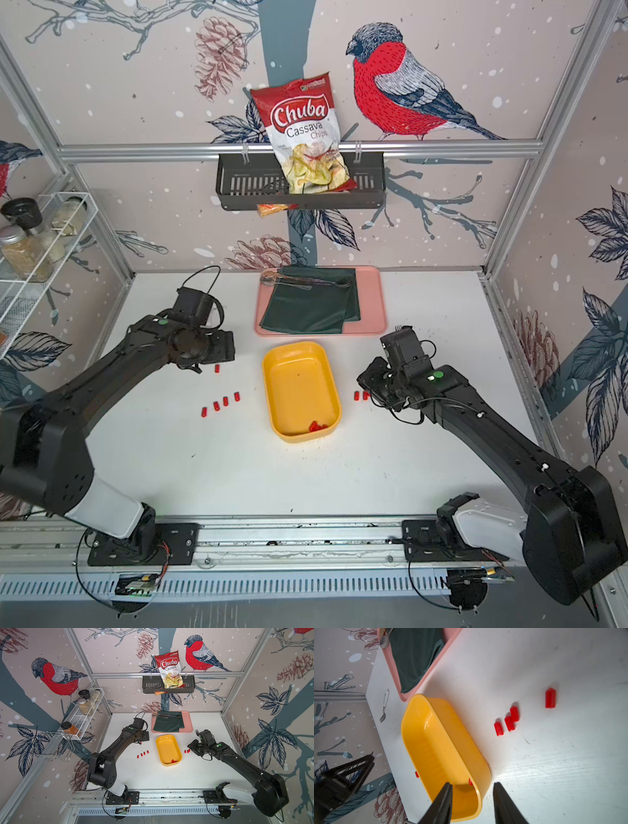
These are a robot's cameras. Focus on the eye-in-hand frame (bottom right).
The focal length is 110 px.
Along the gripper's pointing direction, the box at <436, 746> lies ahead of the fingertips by 188 millimeters.
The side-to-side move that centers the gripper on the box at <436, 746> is 98 millimeters left.
